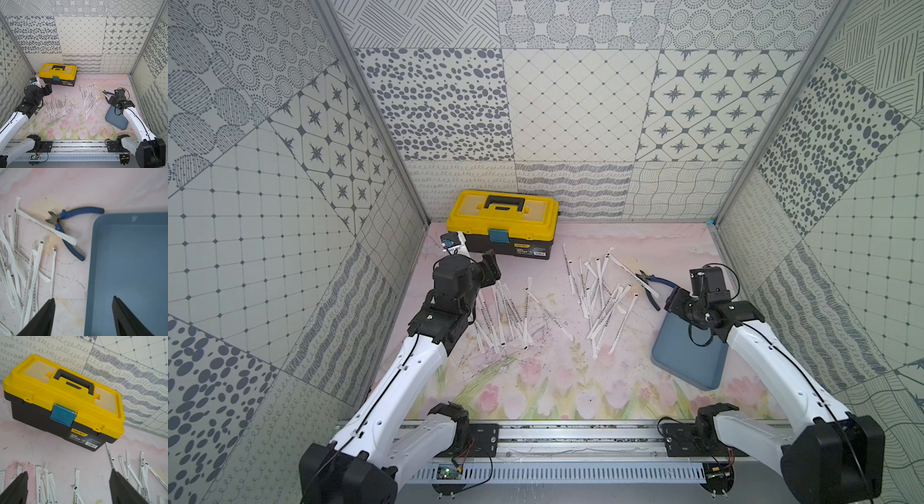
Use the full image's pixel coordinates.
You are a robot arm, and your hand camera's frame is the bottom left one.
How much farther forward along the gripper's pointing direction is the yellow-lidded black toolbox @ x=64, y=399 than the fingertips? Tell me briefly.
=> 23.7 centimeters or so.
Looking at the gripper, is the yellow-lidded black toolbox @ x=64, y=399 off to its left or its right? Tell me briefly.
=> For the yellow-lidded black toolbox @ x=64, y=399, it's left.
